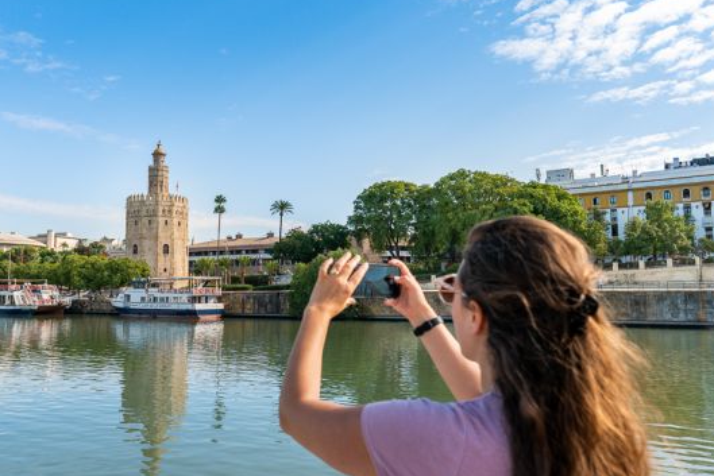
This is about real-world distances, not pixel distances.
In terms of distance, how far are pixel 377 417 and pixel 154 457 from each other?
450 inches

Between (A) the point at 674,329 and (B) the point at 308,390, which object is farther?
(A) the point at 674,329

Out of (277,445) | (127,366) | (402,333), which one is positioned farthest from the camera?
(402,333)

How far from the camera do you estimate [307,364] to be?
1.54m

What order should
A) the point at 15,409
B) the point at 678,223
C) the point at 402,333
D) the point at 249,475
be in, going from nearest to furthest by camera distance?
the point at 249,475
the point at 15,409
the point at 402,333
the point at 678,223

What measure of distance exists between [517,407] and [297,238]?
229ft

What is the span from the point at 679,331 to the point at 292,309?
26738 mm

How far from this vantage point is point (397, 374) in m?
23.0

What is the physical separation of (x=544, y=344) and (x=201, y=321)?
52420mm

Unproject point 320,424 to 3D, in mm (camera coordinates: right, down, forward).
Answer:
(-80, 390, 1417)

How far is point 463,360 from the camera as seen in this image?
6.76ft

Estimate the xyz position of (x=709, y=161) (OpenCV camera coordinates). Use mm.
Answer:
(35921, -7866, 75029)

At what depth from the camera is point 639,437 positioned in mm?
1491

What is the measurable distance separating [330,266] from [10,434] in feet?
44.4

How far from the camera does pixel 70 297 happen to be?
6865cm

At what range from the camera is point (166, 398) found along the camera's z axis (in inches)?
694

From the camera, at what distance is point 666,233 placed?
5942cm

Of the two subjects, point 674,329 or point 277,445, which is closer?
point 277,445

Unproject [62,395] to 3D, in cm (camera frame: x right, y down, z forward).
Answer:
(-790, 426, 1743)

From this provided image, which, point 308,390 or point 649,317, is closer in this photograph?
point 308,390

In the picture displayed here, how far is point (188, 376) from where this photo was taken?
72.2ft

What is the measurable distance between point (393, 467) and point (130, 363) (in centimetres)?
2583

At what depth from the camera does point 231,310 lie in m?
59.4
